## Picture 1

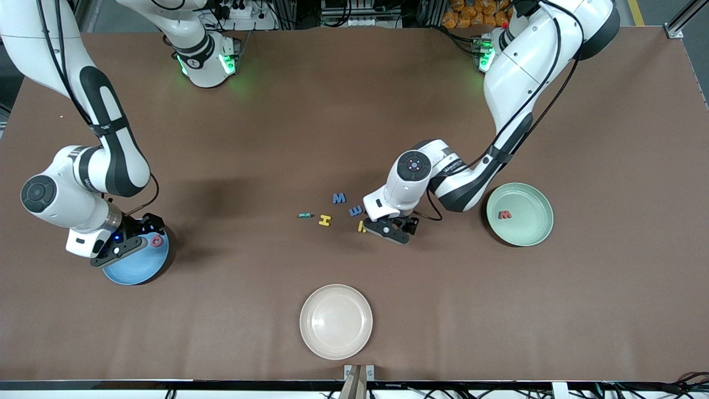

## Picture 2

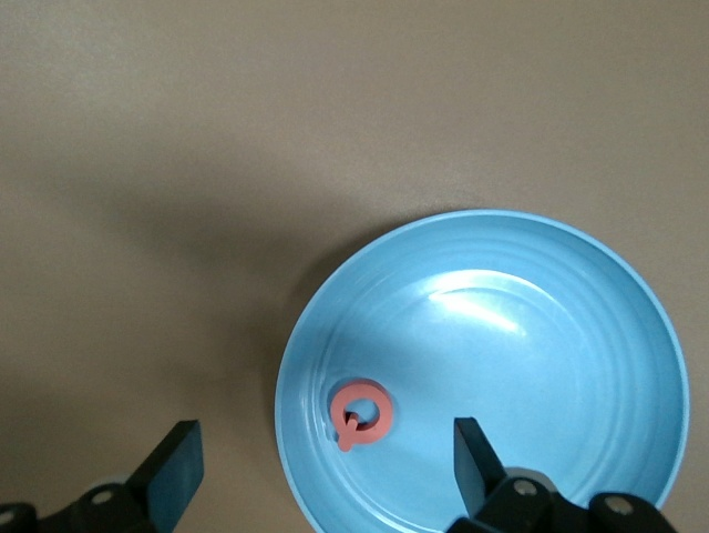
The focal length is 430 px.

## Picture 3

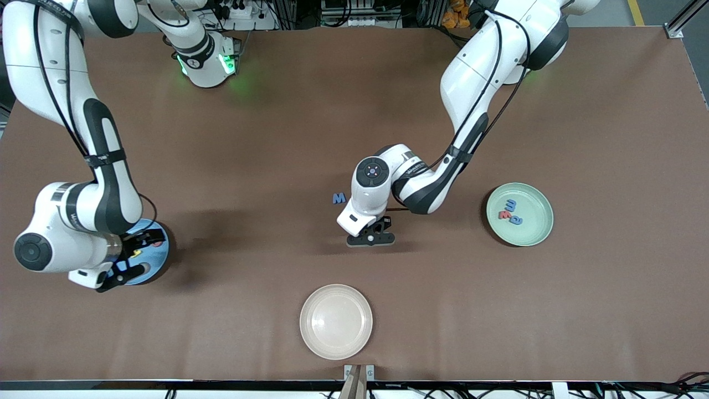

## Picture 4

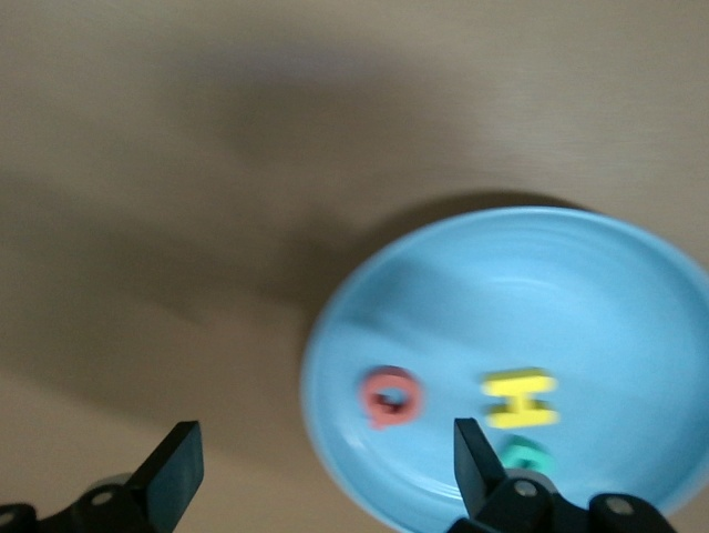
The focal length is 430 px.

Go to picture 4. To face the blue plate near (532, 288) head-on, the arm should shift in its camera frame up.
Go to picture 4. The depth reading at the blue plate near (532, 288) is 205 millimetres.
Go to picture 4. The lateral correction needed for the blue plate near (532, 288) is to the right.
